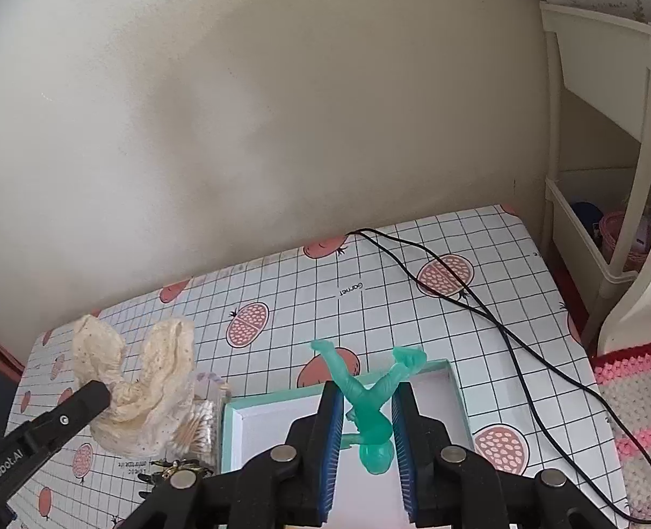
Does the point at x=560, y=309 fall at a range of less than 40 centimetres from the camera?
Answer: Yes
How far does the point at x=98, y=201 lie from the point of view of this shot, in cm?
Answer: Around 49.3 centimetres
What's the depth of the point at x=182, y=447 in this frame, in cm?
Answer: Around 30.8 centimetres
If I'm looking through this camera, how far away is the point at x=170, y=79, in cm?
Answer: Around 36.9 centimetres
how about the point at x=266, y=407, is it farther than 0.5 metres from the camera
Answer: No
